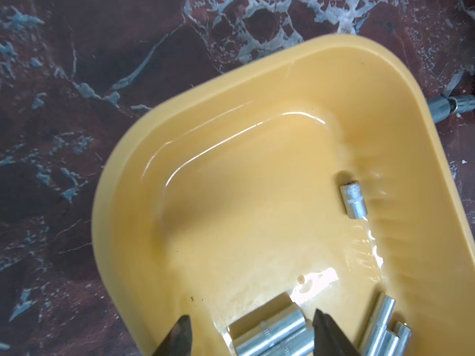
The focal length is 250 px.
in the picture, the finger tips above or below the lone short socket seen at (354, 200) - below
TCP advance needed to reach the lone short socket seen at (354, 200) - 0.091 m
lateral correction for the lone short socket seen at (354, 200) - right
